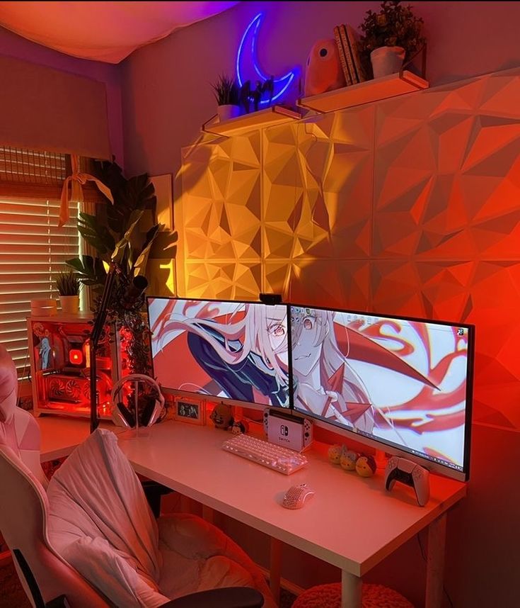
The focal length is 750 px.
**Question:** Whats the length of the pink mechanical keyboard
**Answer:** 0.26 m

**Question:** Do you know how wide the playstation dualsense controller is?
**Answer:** 0.14 m

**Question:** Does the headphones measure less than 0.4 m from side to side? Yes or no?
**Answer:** yes

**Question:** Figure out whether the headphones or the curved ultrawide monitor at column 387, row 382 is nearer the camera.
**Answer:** the curved ultrawide monitor

